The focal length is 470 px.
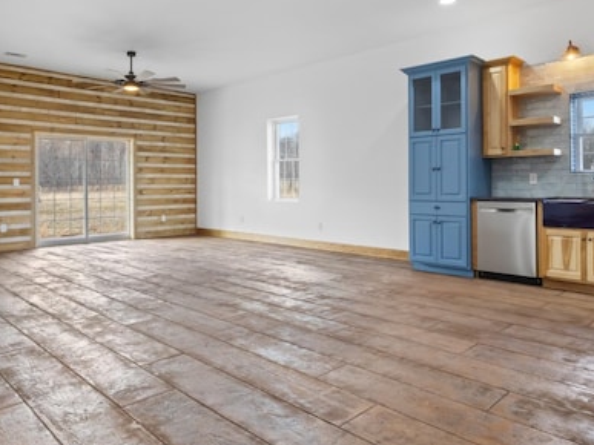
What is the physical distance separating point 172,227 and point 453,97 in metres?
6.29

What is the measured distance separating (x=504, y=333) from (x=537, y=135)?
2.88m

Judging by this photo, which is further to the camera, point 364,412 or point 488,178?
point 488,178

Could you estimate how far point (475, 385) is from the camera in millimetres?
2569

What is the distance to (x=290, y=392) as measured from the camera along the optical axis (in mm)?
2478

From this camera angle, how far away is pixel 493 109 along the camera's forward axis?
5.33 metres

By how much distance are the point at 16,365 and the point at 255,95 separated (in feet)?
21.9

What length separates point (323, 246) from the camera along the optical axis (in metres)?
7.64

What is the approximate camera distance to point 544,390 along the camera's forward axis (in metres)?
2.53

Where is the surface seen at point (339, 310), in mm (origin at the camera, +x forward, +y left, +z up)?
(3984, -349, -715)

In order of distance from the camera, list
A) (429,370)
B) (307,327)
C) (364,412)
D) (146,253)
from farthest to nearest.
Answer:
1. (146,253)
2. (307,327)
3. (429,370)
4. (364,412)

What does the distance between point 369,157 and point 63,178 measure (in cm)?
528

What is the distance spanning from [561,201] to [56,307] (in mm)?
4810

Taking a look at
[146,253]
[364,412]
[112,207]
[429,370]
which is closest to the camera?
[364,412]

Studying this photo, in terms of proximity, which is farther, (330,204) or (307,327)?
(330,204)

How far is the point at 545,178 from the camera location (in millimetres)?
5311

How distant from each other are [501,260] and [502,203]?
0.61m

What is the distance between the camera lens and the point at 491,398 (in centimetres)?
243

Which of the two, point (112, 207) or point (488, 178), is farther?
point (112, 207)

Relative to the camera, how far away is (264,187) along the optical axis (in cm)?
861

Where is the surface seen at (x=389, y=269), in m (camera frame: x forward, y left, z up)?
(5.89, -1.12, -0.55)

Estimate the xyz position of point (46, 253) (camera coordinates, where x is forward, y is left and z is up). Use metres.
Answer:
(7.10, 3.80, -0.46)

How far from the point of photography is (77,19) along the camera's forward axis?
5303 mm
